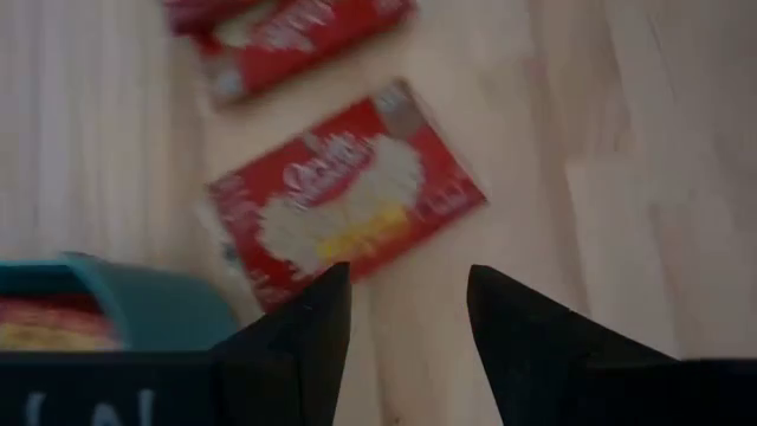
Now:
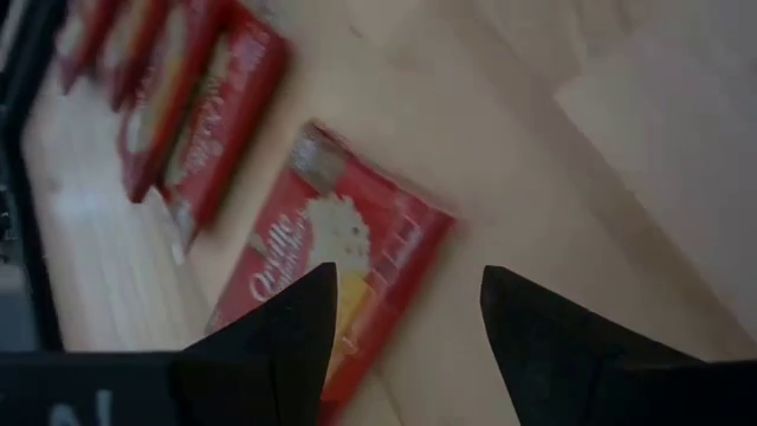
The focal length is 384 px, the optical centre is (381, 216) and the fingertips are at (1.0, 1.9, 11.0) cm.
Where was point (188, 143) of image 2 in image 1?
[267, 20]
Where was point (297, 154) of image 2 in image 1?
[383, 97]
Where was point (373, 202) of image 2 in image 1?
[435, 164]
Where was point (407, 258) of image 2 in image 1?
[445, 210]
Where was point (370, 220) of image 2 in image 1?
[428, 175]
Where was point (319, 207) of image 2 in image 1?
[387, 144]
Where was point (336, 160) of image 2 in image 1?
[416, 120]
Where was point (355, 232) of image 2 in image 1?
[411, 176]
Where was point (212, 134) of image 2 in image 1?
[304, 31]
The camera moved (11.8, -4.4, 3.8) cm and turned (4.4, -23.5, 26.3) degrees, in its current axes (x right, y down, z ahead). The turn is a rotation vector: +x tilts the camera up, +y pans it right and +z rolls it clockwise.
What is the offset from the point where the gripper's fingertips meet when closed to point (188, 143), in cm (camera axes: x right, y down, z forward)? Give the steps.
Match in image 1: (267, 20)
Lens distortion: small
Without the rotation = (267, 20) rotated by (-4.4, 23.5, -26.3) degrees = (363, 97)
Parallax in x = 363 − 188 = 175 px
Pixels from centre = 363 − 381 = -18 px
Depth = (focal length × move right − pixels from centre × move ahead) ÷ parallax = (384 × 11.8 − (-18) × 3.8) ÷ 175 = (4531.2 − (-68.4)) ÷ 175 = 4599.6 ÷ 175 = 26.3 cm
Right of the camera = (x − centre x) × depth ÷ focal length = (188 − 381) × 26.3 ÷ 384 = -13.2 cm
Down from the camera = (y − centre y) × depth ÷ focal length = (143 − 216) × 26.3 ÷ 384 = -5.0 cm
From the fingertips = (right, down, depth) − fingertips = (-13.2, -5.0, 26.3) − (1.0, 1.9, 11.0) = (-14.2, -6.9, 15.3) cm
Between the fingers? no
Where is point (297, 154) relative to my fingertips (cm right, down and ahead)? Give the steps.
Match in image 1: (383, 97)
Lens distortion: small
Without the rotation = (383, 97) rotated by (-4.4, 23.5, -26.3) degrees = (491, 97)
Parallax in x = 491 − 297 = 194 px
Pixels from centre = 491 − 381 = 110 px
Depth = (focal length × move right − pixels from centre × move ahead) ÷ parallax = (384 × 11.8 − 110 × 3.8) ÷ 194 = (4531.2 − 418) ÷ 194 = 4113.2 ÷ 194 = 21.2 cm
Right of the camera = (x − centre x) × depth ÷ focal length = (297 − 381) × 21.2 ÷ 384 = -4.6 cm
Down from the camera = (y − centre y) × depth ÷ focal length = (154 − 216) × 21.2 ÷ 384 = -3.4 cm
From the fingertips = (right, down, depth) − fingertips = (-4.6, -3.4, 21.2) − (1.0, 1.9, 11.0) = (-5.6, -5.3, 10.2) cm
Between the fingers? no
